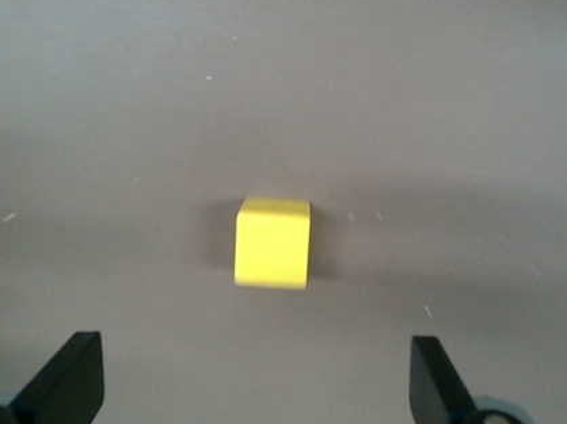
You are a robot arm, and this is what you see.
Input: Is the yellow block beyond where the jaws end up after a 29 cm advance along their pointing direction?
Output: No.
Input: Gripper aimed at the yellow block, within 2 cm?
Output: Yes.
